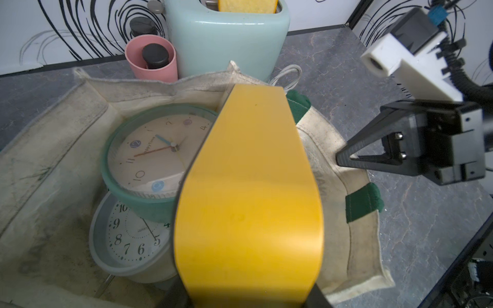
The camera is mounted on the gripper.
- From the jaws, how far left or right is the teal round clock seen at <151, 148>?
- 0.085 m left
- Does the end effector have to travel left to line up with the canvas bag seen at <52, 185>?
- yep
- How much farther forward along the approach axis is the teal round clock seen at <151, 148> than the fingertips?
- 0.081 m
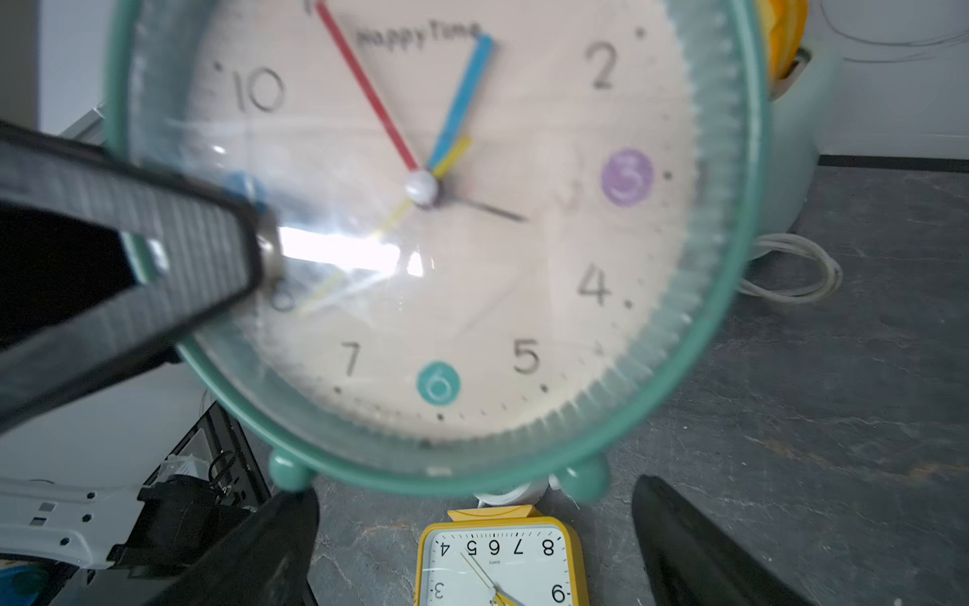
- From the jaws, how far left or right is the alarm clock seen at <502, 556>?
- 0.024 m right
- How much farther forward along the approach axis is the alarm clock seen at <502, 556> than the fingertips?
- 0.113 m
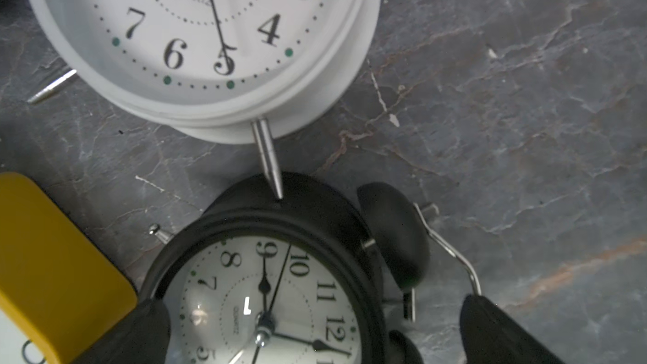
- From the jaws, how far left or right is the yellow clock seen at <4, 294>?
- 0.108 m left
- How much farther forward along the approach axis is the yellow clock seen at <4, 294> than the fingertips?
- 0.009 m
